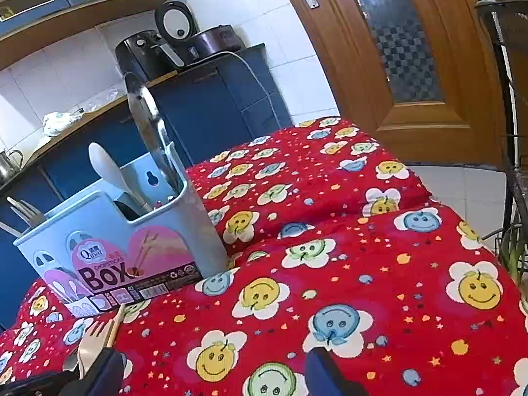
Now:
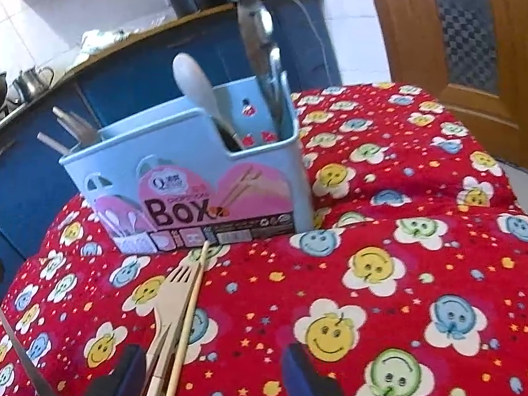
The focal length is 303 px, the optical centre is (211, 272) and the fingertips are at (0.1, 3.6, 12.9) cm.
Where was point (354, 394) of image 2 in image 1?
out of view
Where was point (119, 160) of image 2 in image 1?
[53, 238]
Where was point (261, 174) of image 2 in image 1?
[158, 235]
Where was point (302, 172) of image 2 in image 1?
[203, 226]
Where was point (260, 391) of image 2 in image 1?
out of view
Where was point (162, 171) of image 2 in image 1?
[85, 244]
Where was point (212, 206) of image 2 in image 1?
[129, 268]
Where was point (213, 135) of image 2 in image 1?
[113, 209]
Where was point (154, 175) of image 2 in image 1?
[80, 248]
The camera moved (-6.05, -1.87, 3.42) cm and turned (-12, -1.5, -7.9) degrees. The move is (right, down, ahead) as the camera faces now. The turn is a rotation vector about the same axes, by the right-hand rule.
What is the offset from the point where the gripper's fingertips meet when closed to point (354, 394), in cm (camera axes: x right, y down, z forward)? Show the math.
In image 1: out of view, so can't triangulate
Depth by eye: about 12.4 cm
Right of the camera: about 6.8 cm
Down from the camera: about 5.8 cm
Offset = (right, down, depth) - fingertips = (6.8, 5.8, 12.4) - (0.1, 3.6, 12.9) = (6.7, 2.2, -0.5) cm
Between the fingers? no
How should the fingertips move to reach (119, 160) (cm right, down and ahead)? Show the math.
In image 1: (53, 238)
Lens distortion: too large to triangulate
Depth by eye: about 20.2 cm
Right of the camera: about -6.7 cm
Down from the camera: about -8.2 cm
Offset = (right, down, depth) - fingertips = (-6.7, -8.2, 20.2) - (0.1, 3.6, 12.9) = (-6.8, -11.8, 7.3) cm
Between the fingers? no
